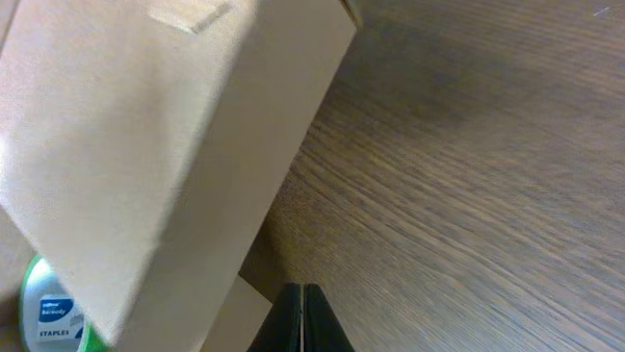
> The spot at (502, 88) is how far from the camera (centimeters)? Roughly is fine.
16 centimeters.
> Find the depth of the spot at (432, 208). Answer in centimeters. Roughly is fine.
17 centimeters.
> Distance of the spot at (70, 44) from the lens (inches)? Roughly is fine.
6 inches.
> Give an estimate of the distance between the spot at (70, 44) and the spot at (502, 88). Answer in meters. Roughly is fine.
0.20 meters.
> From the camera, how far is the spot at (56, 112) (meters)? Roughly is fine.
0.15 meters.
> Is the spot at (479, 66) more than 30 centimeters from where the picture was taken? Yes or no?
No.
